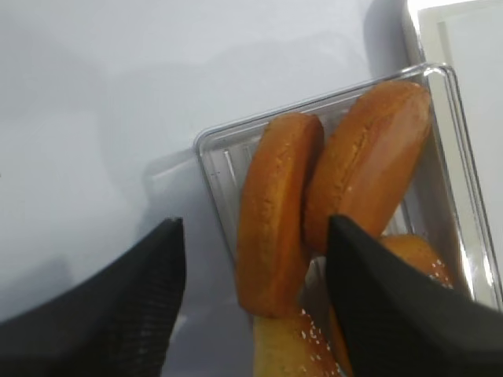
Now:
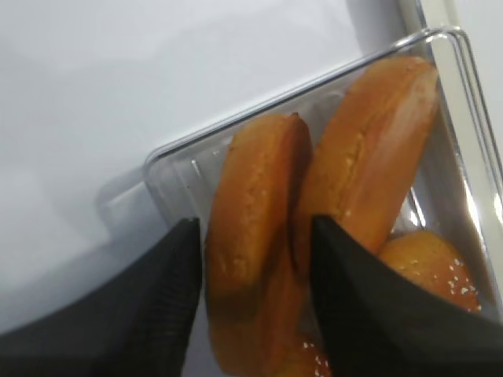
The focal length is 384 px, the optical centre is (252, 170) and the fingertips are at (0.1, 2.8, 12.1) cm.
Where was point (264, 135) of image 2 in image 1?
[292, 122]
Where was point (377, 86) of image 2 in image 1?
[381, 96]
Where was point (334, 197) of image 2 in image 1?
[340, 173]
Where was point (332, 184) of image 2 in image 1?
[340, 163]
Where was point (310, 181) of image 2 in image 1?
[323, 160]
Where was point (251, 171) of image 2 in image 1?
[282, 143]
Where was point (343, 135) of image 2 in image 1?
[351, 128]
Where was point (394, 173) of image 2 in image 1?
[390, 173]
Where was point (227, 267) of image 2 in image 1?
[258, 208]
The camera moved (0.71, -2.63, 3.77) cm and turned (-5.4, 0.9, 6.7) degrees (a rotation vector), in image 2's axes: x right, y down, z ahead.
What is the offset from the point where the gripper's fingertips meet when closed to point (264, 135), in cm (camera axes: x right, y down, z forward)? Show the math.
Match in image 1: (292, 122)
Lens distortion: small
Without the rotation = (292, 122) rotated by (5.4, -0.9, -6.7) degrees = (278, 81)
Disparity in y = 81 - 135 = -54 px
Pixels from centre = 81 - 170 = -89 px
Depth = (focal length * move down - pixels from centre * move ahead) / disparity = (384 * (-2.63) - (-89) * 3.77) / (-54) = (-1009.92 - (-335.53)) / (-54) = -674.39 / (-54) = 12.5 cm
Right of the camera = (x - centre x) * depth / focal length = (264 - 252) * 12.5 / 384 = 0.4 cm
Down from the camera = (y - centre y) * depth / focal length = (135 - 170) * 12.5 / 384 = -1.1 cm
From the fingertips = (right, down, depth) - fingertips = (0.4, -1.1, 12.5) - (0.1, 2.8, 12.1) = (0.3, -3.9, 0.4) cm
Between the fingers? no
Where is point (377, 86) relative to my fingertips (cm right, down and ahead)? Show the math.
Match in image 1: (381, 96)
Lens distortion: small
Without the rotation = (381, 96) rotated by (5.4, -0.9, -6.7) degrees = (366, 44)
Disparity in y = 44 - 86 = -42 px
Pixels from centre = 44 - 170 = -126 px
Depth = (focal length * move down - pixels from centre * move ahead) / disparity = (384 * (-2.63) - (-126) * 3.77) / (-42) = (-1009.92 - (-475.02)) / (-42) = -534.9 / (-42) = 12.7 cm
Right of the camera = (x - centre x) * depth / focal length = (377 - 252) * 12.7 / 384 = 4.1 cm
Down from the camera = (y - centre y) * depth / focal length = (86 - 170) * 12.7 / 384 = -2.8 cm
From the fingertips = (right, down, depth) - fingertips = (4.1, -2.8, 12.7) - (0.1, 2.8, 12.1) = (4.0, -5.6, 0.6) cm
Between the fingers? no
